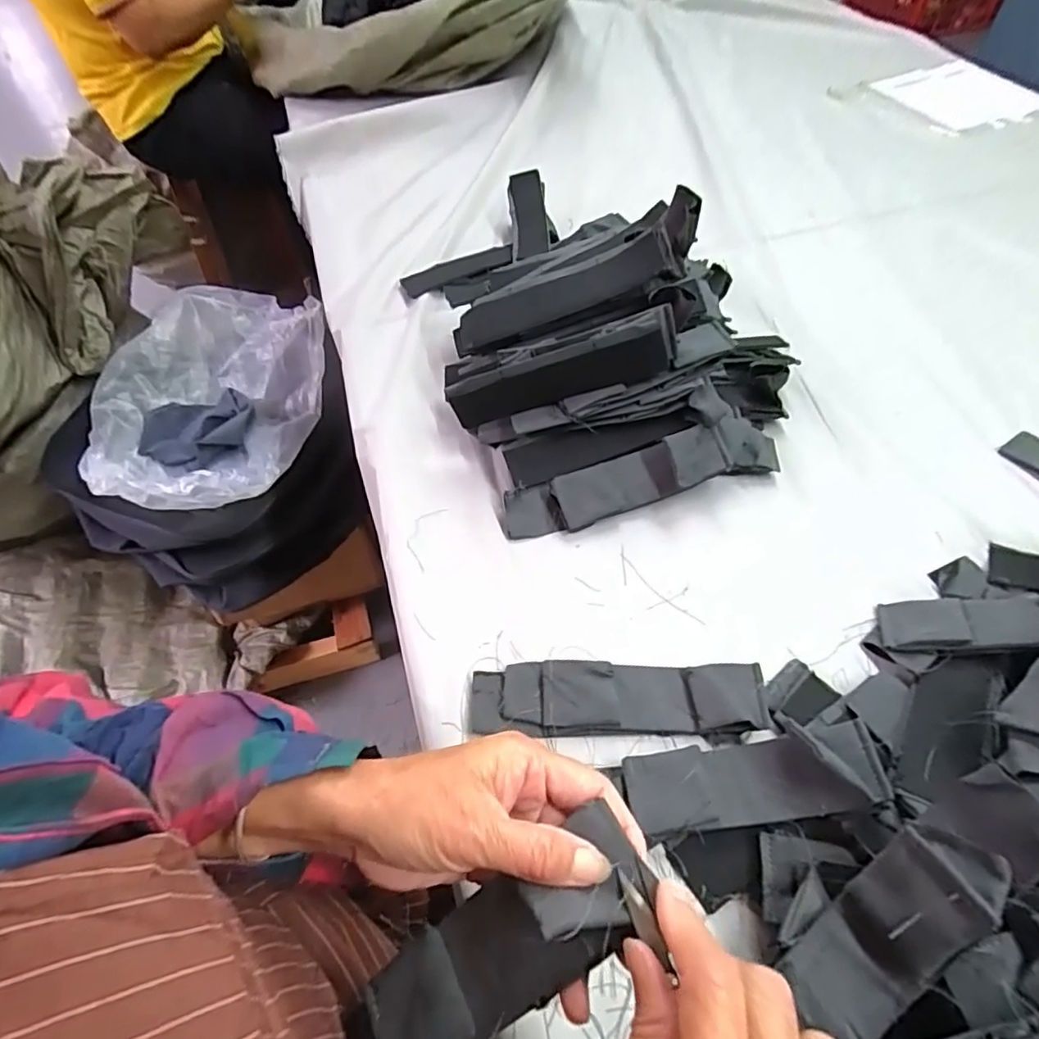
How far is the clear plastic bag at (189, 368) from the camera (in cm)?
89.7
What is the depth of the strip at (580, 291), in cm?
50.3
